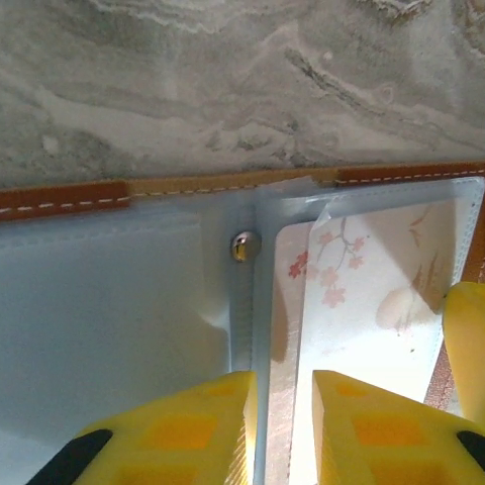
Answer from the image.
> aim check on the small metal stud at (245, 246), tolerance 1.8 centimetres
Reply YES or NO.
NO
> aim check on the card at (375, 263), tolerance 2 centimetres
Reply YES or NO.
NO
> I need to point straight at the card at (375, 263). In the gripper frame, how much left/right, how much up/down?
Move the gripper 21 millimetres right and 27 millimetres up.
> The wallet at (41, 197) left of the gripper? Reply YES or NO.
YES
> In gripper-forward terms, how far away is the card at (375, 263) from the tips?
Estimated 14 millimetres.
